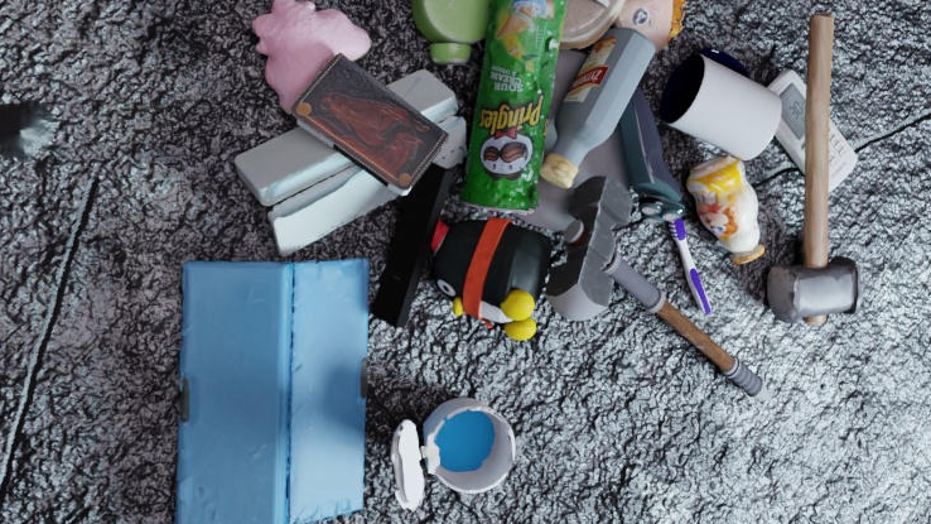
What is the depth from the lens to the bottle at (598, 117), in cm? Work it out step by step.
Edges: (635, 30), (551, 183)
Real size across the line of sight ≈ 16.8 cm
Size in the image = √((635 - 551)² + (183 - 30)²) = 175 px
Focal length ≈ 1160 px
Distance = focal length · real size / size in the image = 1160 · 16.8 / 175 = 111.4 cm
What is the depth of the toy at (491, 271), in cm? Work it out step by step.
Edges: (509, 219), (509, 337)
Real size across the line of sight ≈ 10.8 cm
Size in the image = 337 - 219 = 118 px
Distance = focal length · real size / size in the image = 1160 · 10.8 / 118 = 106.2 cm
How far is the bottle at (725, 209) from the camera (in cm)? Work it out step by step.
Edges: (709, 159), (750, 261)
Real size across the line of sight ≈ 11.3 cm
Size in the image = √((750 - 709)² + (261 - 159)²) = 110 px
Distance = focal length · real size / size in the image = 1160 · 11.3 / 110 = 119.2 cm
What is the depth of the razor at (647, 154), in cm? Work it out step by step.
Edges: (634, 92), (680, 217)
Real size across the line of sight ≈ 13.3 cm
Size in the image = √((680 - 634)² + (217 - 92)²) = 133 px
Distance = focal length · real size / size in the image = 1160 · 13.3 / 133 = 116.0 cm
